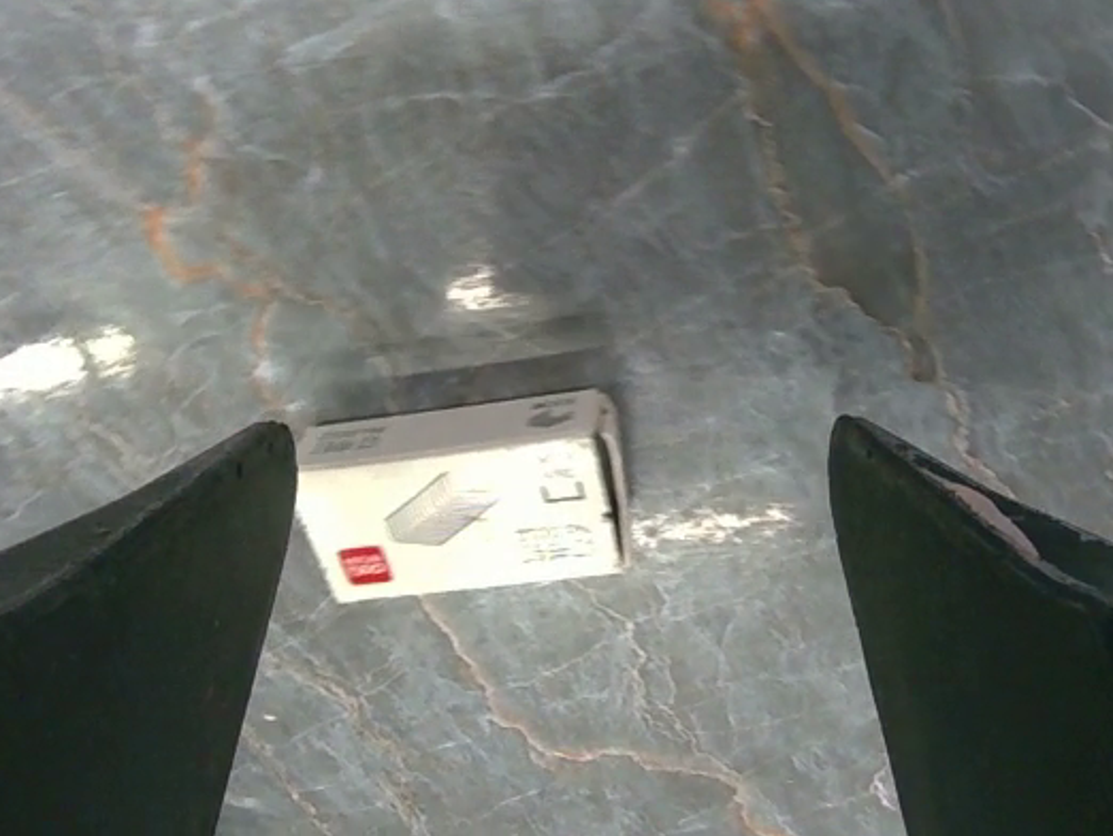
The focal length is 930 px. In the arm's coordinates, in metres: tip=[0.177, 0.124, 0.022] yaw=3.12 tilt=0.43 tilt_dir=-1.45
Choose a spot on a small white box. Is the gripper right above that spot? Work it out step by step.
Small white box: pixel (461, 497)
Spot straight below the gripper: (557, 437)
Offset right in the image ≈ -0.017 m
Offset up in the image ≈ -0.013 m
Image right, in the arm's axes = (cos(yaw), sin(yaw)) = (cos(3.12), sin(3.12)) = (-1.000, 0.022)
Image up, in the arm's axes = (-sin(yaw), cos(yaw)) = (-0.022, -1.000)
Move = offset right × image right + offset up × image up = -0.017 × (-1.000, 0.022) + (-0.013) × (-0.022, -1.000) = (0.017, 0.013) m
New position = tip + move = (0.177, 0.124) + (0.017, 0.013) = (0.194, 0.137) m
Length of the move = √(0.017² + 0.013²) = 0.021 m
Lined up (within 0.02 m)? 0.021 ≥ 0.02, so no
